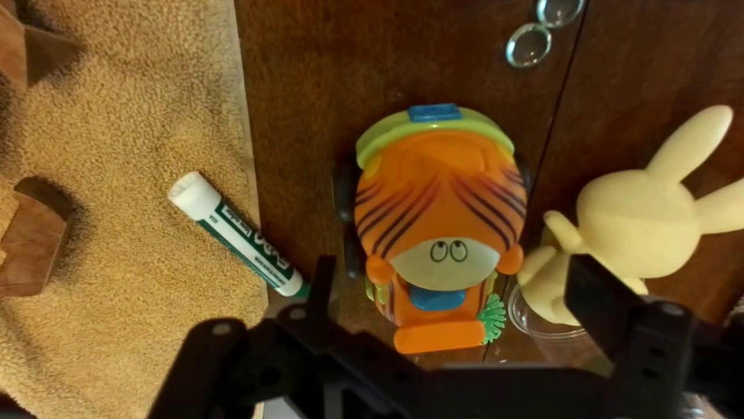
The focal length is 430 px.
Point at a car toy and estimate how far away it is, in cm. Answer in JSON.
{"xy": [439, 204], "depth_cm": 17.0}
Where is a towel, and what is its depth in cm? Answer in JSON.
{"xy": [145, 128], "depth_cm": 19.6}
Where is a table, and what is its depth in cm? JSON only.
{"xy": [303, 87], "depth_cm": 18.9}
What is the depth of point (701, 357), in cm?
11.2
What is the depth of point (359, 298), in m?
0.281
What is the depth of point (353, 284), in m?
0.272
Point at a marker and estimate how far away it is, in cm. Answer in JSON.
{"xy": [238, 233], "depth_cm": 22.2}
